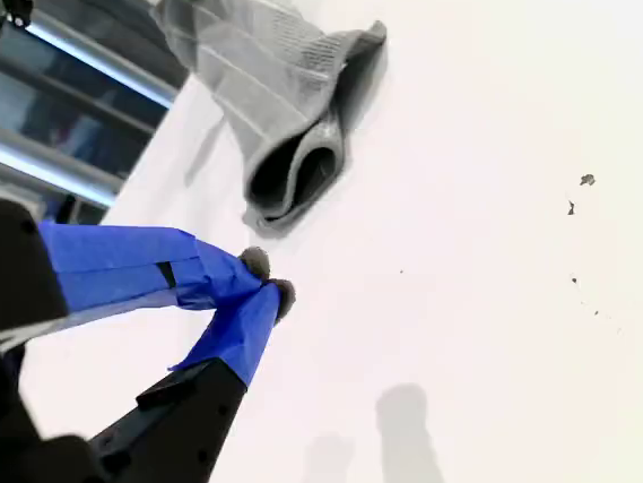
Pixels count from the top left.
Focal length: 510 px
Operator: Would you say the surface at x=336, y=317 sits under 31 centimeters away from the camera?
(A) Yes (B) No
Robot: (A) Yes
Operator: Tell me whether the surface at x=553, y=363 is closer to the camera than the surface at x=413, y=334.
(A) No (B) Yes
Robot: (B) Yes
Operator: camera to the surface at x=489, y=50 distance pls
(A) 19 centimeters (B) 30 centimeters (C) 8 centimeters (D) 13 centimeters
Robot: (A) 19 centimeters
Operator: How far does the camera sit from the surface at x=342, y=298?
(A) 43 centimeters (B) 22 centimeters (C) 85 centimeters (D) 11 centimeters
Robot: (B) 22 centimeters
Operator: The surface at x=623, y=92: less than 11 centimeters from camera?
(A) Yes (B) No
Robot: (B) No
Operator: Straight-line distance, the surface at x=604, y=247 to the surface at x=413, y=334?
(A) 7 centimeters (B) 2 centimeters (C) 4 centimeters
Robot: (A) 7 centimeters
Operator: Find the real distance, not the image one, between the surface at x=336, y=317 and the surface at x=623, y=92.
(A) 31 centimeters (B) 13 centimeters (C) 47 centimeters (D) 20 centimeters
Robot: (B) 13 centimeters
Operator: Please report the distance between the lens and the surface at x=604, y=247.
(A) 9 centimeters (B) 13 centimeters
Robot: (B) 13 centimeters
